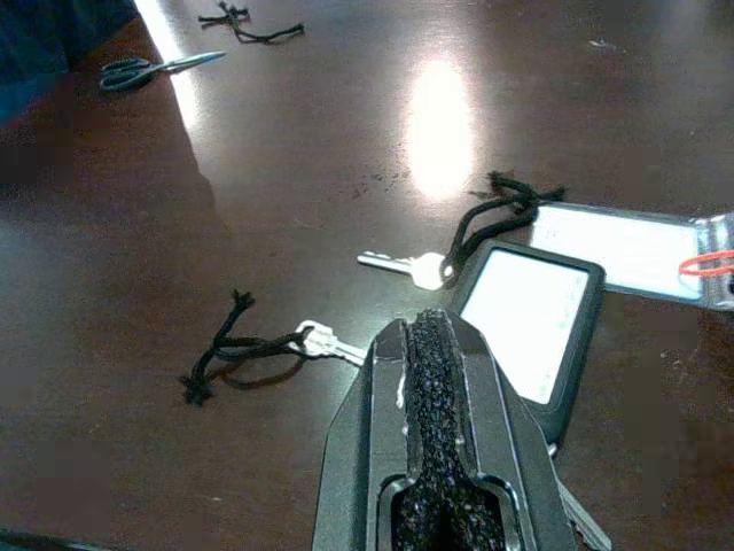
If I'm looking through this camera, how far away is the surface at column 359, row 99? 0.394 m.
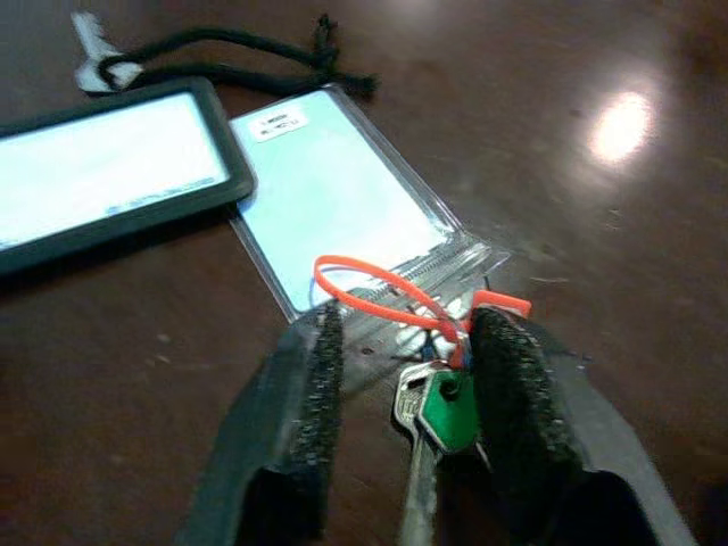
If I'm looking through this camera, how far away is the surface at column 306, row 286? 0.128 m.
